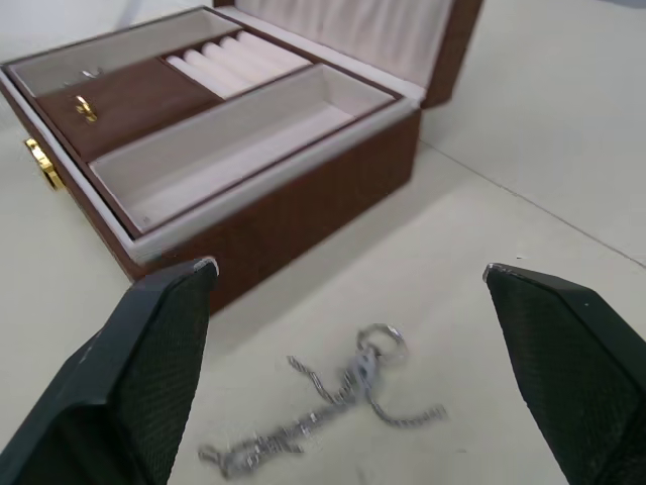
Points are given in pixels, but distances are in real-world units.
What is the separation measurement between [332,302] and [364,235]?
0.05 meters

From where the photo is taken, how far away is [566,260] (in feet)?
0.68

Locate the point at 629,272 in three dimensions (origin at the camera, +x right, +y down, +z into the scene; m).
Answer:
(0.158, 0.015, 0.199)

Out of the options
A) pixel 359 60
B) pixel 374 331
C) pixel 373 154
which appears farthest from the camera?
pixel 359 60

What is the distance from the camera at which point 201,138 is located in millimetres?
204

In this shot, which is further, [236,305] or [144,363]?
[236,305]

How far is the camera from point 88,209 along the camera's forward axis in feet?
0.58

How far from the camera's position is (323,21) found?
26.3 cm

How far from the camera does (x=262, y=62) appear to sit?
24.5cm

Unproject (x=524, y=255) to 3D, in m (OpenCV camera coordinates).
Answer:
(0.108, 0.007, 0.209)

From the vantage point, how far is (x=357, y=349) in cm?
17.6

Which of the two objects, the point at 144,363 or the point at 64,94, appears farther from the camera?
the point at 64,94

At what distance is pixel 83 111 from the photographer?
8.15 inches

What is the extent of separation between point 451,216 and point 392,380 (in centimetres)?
10.8

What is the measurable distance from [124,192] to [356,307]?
12.3 centimetres

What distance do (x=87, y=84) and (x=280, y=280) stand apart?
16.4 centimetres

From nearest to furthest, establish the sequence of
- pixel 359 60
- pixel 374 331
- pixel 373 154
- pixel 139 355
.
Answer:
pixel 139 355, pixel 374 331, pixel 373 154, pixel 359 60

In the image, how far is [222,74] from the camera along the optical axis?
23.7cm

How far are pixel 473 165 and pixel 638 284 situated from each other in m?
0.11

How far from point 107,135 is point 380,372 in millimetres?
170

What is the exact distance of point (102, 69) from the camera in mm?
285

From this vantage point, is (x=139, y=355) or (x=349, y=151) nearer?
(x=139, y=355)

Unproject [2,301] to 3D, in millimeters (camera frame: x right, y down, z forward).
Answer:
(-164, 30, 199)
